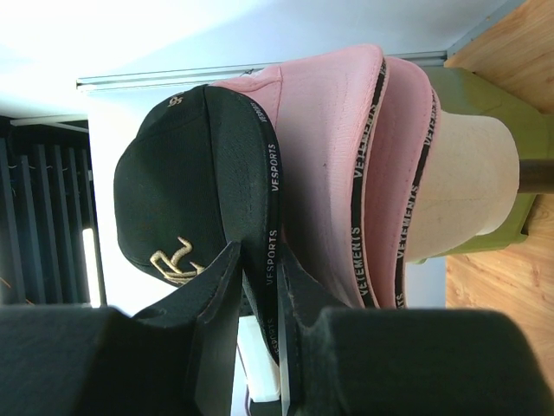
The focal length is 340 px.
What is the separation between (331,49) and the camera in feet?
2.582

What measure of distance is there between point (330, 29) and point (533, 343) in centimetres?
65.9

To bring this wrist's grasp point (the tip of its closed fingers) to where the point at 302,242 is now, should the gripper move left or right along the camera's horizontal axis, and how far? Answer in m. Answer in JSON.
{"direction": "right", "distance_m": 0.020}

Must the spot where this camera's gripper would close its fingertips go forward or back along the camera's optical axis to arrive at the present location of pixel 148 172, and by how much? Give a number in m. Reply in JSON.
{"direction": "forward", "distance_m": 0.041}

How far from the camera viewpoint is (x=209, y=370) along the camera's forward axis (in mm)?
73

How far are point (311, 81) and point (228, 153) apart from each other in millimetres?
52

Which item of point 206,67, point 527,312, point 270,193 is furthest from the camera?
point 206,67

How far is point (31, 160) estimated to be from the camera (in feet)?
7.208

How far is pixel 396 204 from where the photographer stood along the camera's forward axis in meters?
0.139

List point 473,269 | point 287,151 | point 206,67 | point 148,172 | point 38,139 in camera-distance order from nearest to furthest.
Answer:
point 287,151, point 148,172, point 473,269, point 206,67, point 38,139

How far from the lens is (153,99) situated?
919 mm

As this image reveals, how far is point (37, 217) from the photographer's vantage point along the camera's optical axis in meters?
2.266

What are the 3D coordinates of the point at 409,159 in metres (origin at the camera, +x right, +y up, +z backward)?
(0.055, 0.019, -0.137)

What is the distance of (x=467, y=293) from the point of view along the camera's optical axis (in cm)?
73.5

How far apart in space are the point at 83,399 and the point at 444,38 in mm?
905

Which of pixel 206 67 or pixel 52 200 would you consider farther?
pixel 52 200

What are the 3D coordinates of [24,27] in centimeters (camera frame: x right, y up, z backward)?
(-45.1, 32.2, -60.3)

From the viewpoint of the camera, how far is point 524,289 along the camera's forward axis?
541 millimetres

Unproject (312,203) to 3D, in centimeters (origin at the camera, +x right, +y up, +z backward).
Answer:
(1.7, 0.1, -14.8)

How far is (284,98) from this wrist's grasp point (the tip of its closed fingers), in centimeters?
7.6

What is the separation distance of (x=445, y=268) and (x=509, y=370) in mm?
981

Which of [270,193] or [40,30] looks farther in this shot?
[40,30]

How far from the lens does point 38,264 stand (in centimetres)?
216.8

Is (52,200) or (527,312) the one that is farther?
(52,200)

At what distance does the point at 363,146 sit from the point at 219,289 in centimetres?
7.6

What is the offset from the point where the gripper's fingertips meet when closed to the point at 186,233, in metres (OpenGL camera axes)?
(-0.040, 0.005, -0.028)

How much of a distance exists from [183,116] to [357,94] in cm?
9.4
